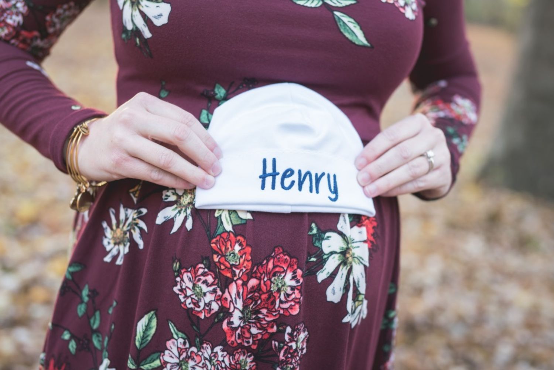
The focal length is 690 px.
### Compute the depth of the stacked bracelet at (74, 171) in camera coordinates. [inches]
24.9

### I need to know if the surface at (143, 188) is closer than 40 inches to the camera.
Yes

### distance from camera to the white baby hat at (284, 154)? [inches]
23.7

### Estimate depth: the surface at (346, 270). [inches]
24.6

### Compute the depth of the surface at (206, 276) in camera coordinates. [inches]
23.5

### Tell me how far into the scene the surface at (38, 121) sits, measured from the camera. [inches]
24.9

